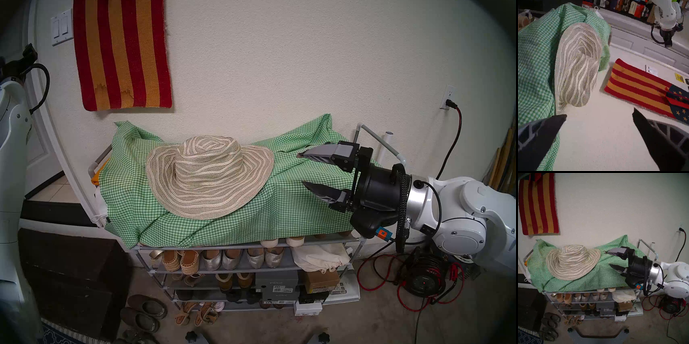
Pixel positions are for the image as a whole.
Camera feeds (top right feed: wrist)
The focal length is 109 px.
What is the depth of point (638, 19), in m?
1.75
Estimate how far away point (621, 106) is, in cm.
63.1
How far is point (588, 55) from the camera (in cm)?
44.5
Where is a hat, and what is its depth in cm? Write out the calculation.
Position in the image: (578, 66)
Edges: (572, 105), (582, 22)
Size in the image = sqrt((582 - 572)**2 + (105 - 22)**2) = 84 px
Actual size ~ 26.0 cm
Distance from the camera = focal length * actual size / size in the image = 109 * 26.0 / 84 = 33.7 cm
